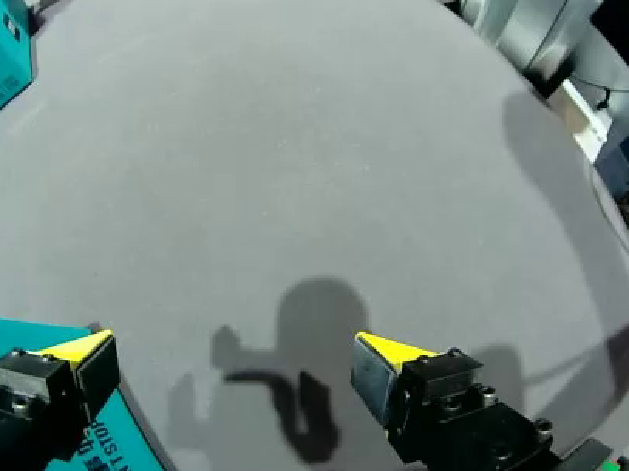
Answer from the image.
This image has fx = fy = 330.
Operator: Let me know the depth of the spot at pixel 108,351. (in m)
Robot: 0.088 m
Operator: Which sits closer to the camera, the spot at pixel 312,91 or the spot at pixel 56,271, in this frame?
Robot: the spot at pixel 56,271
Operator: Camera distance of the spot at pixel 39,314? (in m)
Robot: 0.232 m
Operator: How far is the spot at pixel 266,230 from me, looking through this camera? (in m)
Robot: 0.276 m
